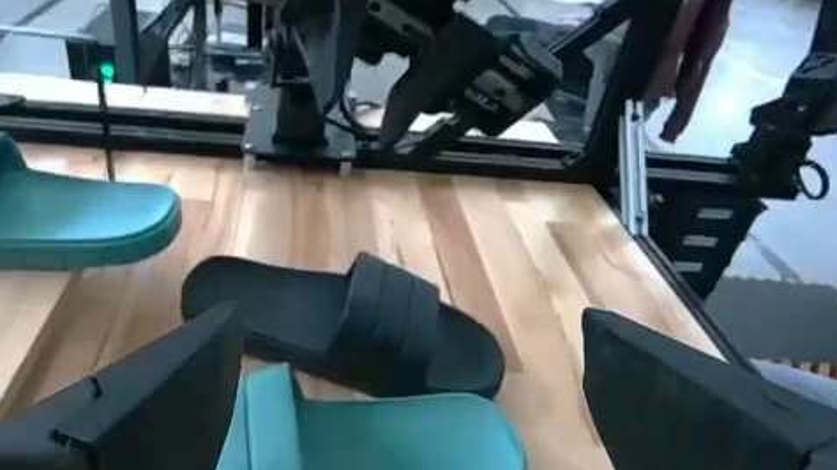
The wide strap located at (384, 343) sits 27.3 centimeters from the gripper's fingertips.
